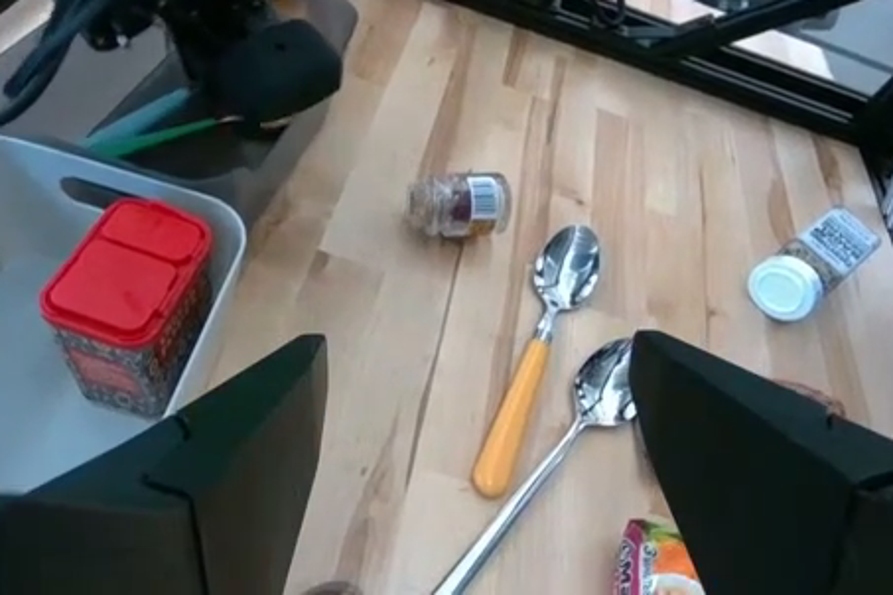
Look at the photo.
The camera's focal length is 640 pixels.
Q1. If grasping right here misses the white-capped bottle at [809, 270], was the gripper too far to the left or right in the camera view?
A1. Left.

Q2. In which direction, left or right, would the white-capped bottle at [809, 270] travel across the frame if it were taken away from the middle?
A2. Right.

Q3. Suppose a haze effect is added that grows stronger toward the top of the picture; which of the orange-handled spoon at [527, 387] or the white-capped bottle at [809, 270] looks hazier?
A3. The white-capped bottle.

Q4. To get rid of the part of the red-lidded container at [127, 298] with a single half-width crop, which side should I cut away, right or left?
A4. Left.

